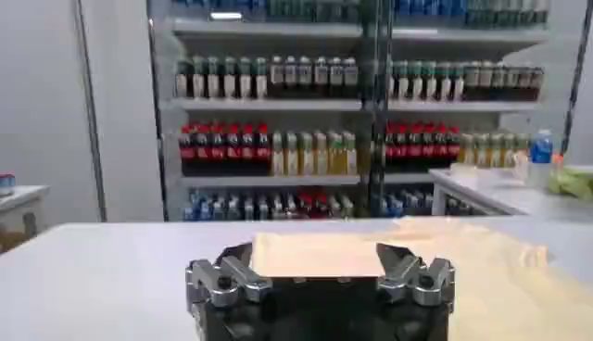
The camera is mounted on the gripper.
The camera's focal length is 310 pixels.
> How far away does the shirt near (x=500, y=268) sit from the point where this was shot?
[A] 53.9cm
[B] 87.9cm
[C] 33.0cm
A
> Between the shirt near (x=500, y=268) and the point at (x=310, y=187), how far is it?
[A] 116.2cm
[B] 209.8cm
A
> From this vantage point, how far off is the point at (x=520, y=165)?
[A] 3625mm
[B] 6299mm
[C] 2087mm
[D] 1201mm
D
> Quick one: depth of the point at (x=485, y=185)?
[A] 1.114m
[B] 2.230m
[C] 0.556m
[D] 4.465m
A
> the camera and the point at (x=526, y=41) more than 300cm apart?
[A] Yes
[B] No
B
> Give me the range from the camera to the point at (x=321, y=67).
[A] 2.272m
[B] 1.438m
B
